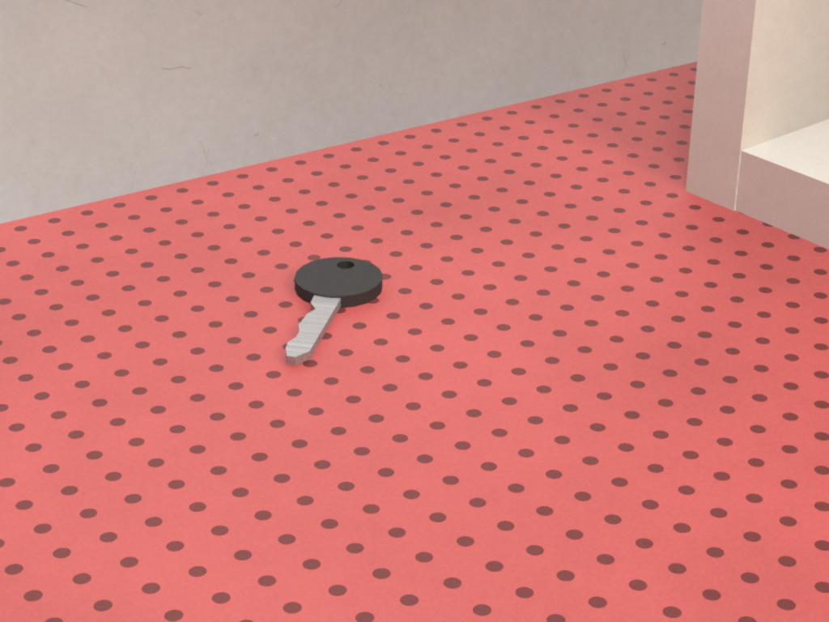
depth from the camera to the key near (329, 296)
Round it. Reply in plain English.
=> Around 36 centimeters.
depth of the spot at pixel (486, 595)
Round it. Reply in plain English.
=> Around 27 centimeters.
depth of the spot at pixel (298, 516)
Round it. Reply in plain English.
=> Around 29 centimeters.
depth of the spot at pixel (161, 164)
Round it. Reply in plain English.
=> Around 66 centimeters.
